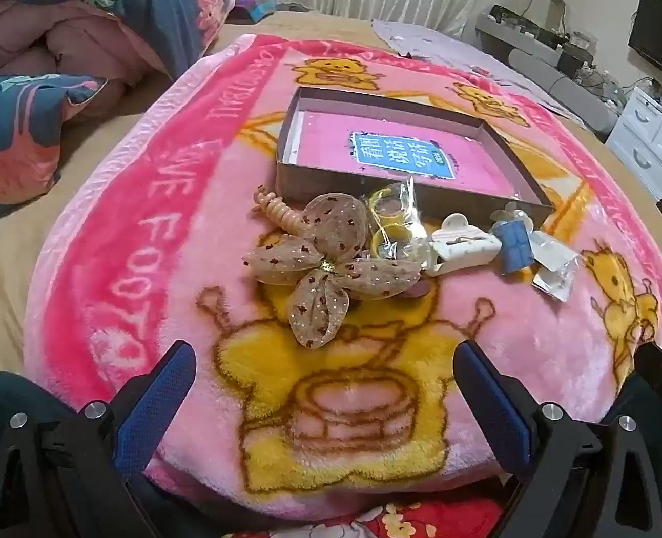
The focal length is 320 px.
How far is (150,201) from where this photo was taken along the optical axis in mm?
264

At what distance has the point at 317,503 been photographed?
185 mm

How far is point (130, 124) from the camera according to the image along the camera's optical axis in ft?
1.273

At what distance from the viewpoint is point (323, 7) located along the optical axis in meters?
1.971

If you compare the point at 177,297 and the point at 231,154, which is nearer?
the point at 177,297

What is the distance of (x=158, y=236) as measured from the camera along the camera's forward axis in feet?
0.784

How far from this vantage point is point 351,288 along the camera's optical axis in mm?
203

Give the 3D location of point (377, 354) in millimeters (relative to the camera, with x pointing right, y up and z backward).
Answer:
(31, -56, -201)

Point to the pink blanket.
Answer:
(529, 352)

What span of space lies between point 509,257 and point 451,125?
286mm

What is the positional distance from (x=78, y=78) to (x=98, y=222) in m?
0.286

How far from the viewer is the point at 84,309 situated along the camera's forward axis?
18.1 centimetres

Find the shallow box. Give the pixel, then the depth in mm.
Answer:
(406, 158), 358 mm

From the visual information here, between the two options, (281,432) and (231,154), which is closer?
(281,432)

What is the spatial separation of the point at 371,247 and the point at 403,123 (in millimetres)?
292

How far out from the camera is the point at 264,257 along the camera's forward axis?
8.02 inches

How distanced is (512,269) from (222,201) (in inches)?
10.53

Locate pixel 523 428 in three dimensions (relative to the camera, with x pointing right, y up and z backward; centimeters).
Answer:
(5.0, -4.2, -6.4)

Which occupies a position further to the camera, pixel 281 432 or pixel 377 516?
pixel 377 516
